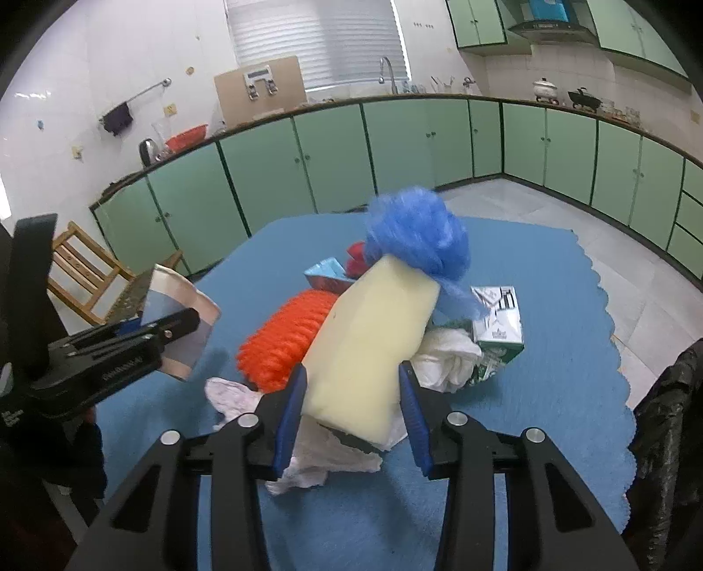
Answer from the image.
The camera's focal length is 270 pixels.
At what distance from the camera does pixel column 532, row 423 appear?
about 14.2 cm
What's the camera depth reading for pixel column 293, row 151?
about 136.3 cm
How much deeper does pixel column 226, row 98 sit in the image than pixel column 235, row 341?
about 90.2 cm
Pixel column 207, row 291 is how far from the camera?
about 36.1 cm
